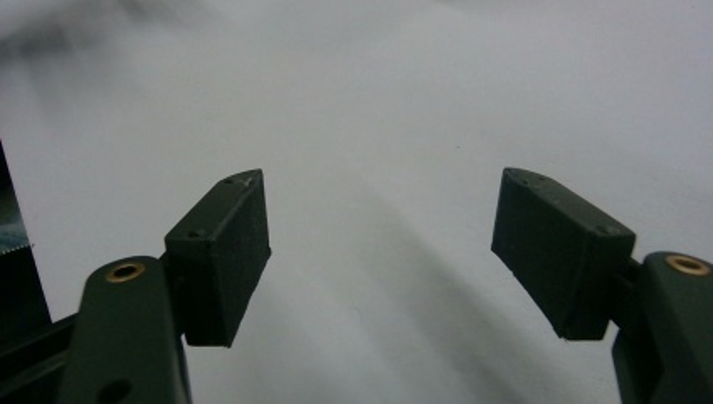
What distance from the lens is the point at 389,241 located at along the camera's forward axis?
0.150 meters

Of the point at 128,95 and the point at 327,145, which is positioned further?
the point at 128,95

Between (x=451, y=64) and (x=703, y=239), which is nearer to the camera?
(x=703, y=239)

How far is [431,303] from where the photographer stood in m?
0.133

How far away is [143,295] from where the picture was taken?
63 mm

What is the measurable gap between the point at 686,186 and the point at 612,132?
3.4cm

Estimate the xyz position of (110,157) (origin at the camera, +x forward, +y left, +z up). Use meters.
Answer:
(0.220, 0.149, 0.027)

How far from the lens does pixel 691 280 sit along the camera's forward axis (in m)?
0.062

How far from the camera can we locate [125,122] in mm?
236

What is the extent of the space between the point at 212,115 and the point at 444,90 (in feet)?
0.448

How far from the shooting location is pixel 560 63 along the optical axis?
0.186m

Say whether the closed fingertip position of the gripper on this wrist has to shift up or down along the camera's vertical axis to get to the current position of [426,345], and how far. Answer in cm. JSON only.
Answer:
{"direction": "down", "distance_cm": 4.3}

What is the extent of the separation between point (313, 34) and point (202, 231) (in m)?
0.211

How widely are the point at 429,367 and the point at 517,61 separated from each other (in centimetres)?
16.0

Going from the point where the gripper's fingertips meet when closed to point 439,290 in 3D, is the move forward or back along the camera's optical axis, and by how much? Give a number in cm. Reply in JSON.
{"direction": "forward", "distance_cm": 2.2}

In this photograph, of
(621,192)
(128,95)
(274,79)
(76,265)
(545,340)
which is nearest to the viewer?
(545,340)

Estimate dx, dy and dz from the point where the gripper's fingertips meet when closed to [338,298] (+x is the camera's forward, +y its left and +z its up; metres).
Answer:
(0.029, 0.015, -0.031)

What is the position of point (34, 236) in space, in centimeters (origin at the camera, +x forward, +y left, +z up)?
(19.7, 17.4, -1.9)

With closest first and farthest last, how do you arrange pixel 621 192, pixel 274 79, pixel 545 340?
pixel 545 340
pixel 621 192
pixel 274 79

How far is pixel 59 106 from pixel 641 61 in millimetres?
364

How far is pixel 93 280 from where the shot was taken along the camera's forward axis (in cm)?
6.7

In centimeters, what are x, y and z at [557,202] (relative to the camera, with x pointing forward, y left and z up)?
(8.0, -4.4, 0.0)

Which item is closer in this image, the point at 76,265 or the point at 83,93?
the point at 76,265

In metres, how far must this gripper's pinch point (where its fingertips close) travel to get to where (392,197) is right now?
0.051

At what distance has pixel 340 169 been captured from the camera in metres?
0.177

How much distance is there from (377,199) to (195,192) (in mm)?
96

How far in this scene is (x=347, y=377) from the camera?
0.124m
